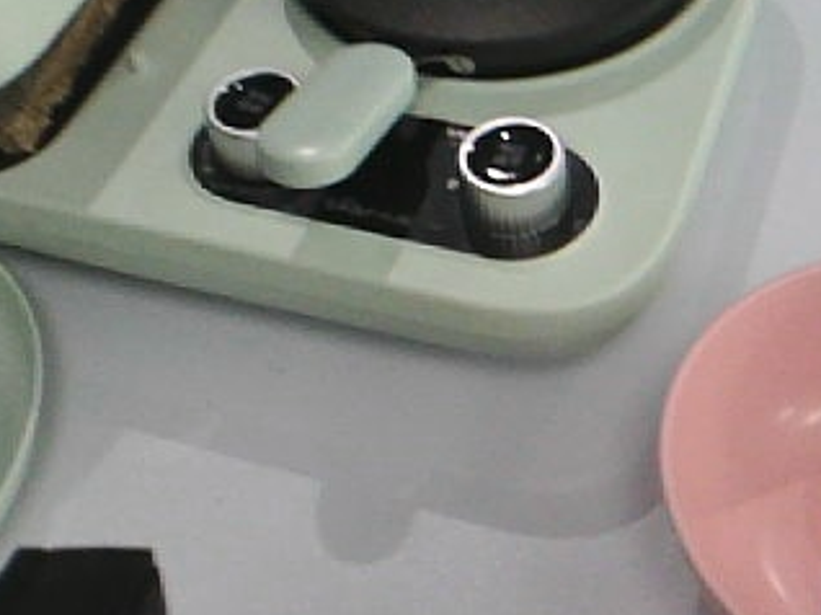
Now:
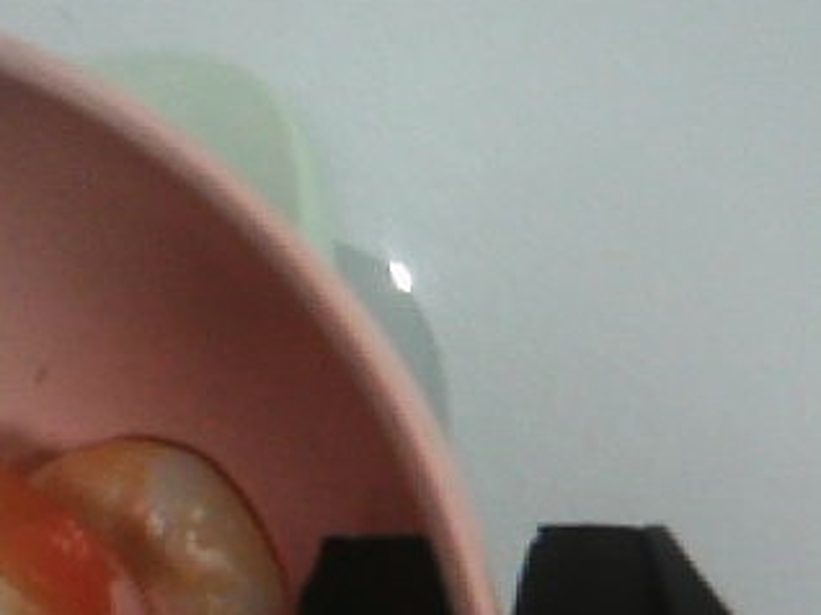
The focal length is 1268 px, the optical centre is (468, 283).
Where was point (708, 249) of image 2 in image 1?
out of view
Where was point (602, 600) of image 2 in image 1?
on the gripper
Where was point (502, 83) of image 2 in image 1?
out of view
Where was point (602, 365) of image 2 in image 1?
out of view
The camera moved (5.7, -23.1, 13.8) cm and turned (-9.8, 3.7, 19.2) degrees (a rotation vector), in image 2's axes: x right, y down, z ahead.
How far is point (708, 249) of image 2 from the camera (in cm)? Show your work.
Same point in image 1: out of view, so can't triangulate
Depth: about 34.1 cm
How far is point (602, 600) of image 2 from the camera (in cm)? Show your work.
Same point in image 1: it moves with the camera, so can't triangulate
Depth: about 10.3 cm
